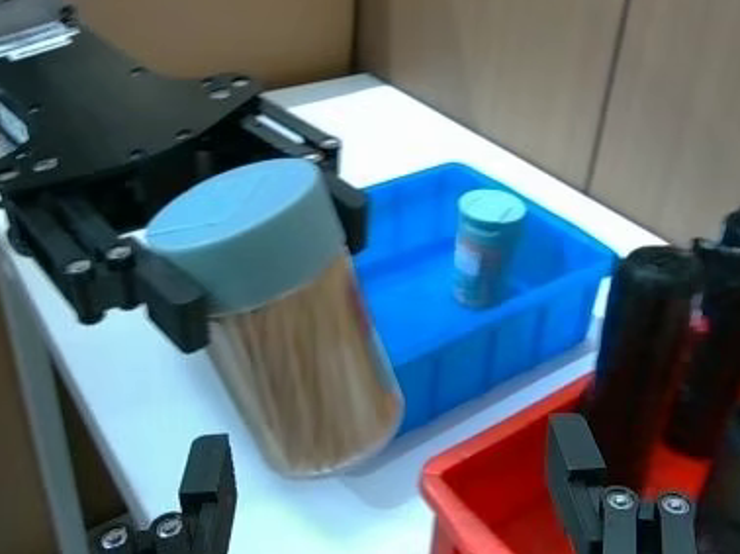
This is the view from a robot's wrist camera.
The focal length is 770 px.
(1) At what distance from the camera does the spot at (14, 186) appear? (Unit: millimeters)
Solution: 207
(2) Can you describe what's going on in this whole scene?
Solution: A black robotic gripper is holding a tilted clear container with a pale blue lid, filled with thin, tan sticks. Behind it, a blue bin on a white surface holds a smaller container with a light green-blue lid. A red bin with dark objects in it sits at the lower right.
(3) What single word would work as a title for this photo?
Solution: Gripping
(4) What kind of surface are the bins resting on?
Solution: A plain white tabletop
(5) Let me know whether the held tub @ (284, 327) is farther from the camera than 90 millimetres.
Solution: yes
